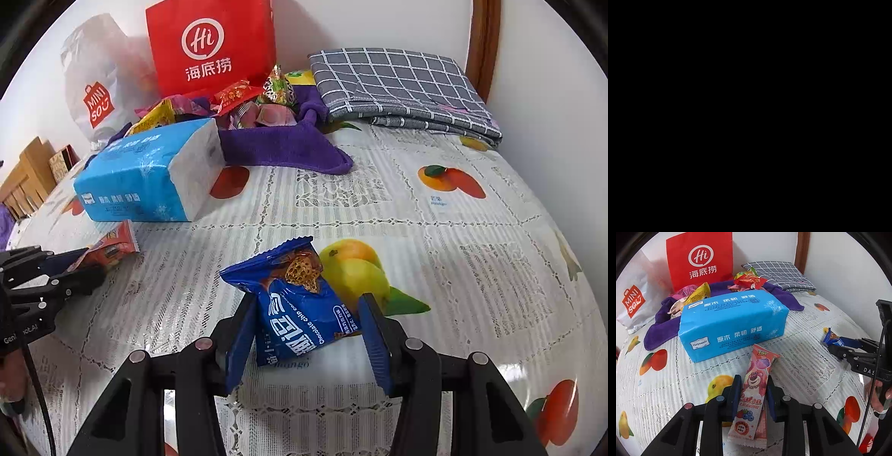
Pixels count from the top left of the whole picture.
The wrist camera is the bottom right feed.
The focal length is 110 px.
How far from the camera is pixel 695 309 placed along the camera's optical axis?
4.94 inches

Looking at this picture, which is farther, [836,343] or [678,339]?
[678,339]

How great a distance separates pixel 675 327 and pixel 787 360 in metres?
0.213

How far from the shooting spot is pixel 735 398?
8.1 cm

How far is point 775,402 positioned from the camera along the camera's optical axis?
0.243ft

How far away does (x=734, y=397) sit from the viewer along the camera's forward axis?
0.259 ft

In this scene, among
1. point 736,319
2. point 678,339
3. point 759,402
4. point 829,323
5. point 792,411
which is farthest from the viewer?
point 829,323

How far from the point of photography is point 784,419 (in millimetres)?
64

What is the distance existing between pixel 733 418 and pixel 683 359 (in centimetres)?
13.0

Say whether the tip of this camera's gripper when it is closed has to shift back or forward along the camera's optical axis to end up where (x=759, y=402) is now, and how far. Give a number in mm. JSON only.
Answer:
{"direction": "back", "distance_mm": 34}

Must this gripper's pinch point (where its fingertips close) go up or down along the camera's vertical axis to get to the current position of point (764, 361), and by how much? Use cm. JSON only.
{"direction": "up", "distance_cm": 2.4}

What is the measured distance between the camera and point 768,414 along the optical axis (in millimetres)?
100

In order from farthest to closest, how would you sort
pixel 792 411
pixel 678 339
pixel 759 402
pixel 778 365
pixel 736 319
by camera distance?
1. pixel 678 339
2. pixel 778 365
3. pixel 736 319
4. pixel 759 402
5. pixel 792 411

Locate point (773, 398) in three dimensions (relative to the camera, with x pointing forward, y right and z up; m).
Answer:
(0.079, 0.017, -0.038)

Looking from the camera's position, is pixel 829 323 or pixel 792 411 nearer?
pixel 792 411

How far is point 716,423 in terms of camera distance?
0.166ft

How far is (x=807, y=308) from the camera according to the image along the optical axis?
10.42 inches

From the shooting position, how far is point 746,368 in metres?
0.140

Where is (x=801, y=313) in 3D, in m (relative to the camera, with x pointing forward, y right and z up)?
(0.243, 0.128, 0.101)

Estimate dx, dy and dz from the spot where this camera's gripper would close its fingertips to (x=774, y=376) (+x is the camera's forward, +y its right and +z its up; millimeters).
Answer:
(3, 29, 3)

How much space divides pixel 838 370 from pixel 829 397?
5.9cm

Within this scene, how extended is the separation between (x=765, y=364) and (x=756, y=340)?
0.052 metres

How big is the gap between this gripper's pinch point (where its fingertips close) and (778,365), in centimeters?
4.2

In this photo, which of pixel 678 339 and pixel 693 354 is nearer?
pixel 693 354

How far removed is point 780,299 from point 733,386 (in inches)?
8.58

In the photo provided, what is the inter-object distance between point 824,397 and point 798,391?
0.042 metres

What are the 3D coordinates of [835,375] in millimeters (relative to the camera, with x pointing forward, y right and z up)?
(129, 133, -37)
